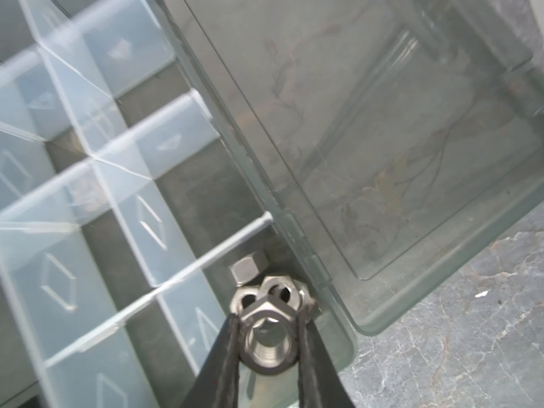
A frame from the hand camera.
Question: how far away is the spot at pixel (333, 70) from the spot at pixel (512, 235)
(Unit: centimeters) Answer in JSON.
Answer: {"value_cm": 16.5}

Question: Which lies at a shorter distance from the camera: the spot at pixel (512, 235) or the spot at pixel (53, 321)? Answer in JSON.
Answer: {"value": "spot at pixel (53, 321)"}

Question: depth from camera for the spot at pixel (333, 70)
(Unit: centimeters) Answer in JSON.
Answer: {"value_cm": 17.6}

